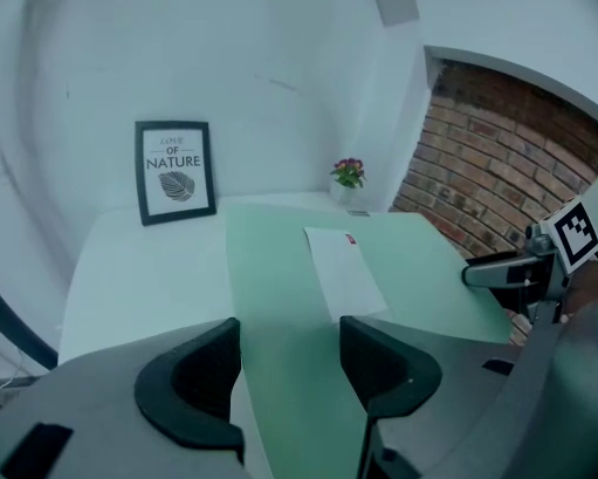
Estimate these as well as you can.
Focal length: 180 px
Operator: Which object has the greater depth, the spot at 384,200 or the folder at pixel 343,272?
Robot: The spot at 384,200.
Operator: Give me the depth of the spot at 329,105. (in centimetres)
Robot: Approximately 46.9 cm.
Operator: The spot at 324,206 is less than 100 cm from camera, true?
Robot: Yes.
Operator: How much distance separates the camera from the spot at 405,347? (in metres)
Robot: Approximately 0.053 m.
